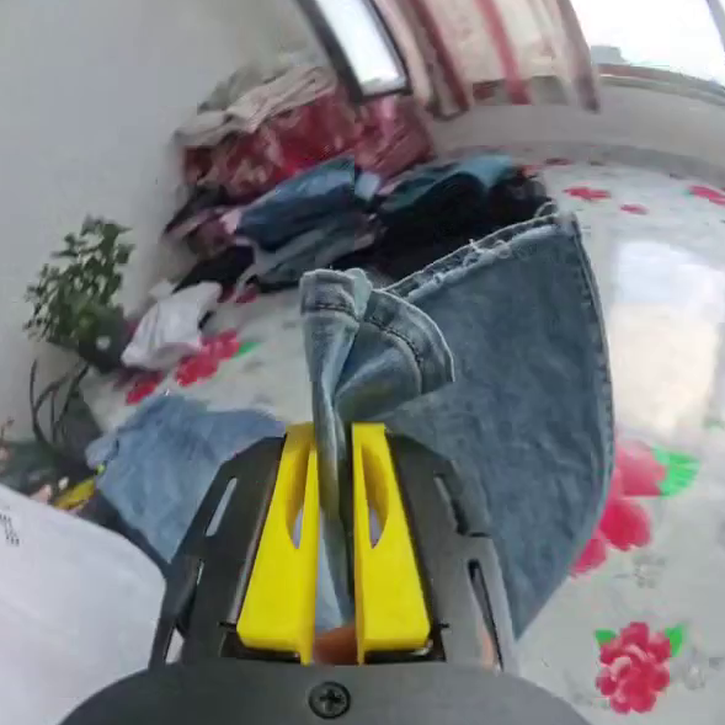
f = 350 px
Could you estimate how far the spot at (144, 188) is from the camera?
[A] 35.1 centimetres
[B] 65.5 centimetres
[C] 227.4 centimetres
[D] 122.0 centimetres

D

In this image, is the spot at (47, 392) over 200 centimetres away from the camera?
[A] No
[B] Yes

A

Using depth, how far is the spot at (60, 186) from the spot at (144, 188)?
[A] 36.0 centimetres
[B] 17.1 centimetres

A

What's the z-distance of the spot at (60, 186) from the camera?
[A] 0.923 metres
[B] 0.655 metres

A

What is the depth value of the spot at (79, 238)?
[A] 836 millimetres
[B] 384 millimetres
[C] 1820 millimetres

A

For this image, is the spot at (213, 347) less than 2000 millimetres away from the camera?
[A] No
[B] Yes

B

